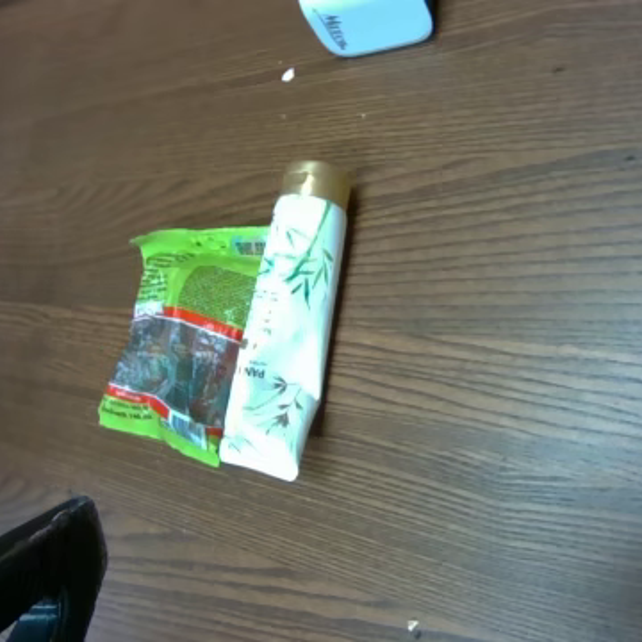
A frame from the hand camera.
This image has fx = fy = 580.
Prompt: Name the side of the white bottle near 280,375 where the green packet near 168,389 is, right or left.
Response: left

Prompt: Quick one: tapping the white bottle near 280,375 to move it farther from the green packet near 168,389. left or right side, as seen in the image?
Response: left

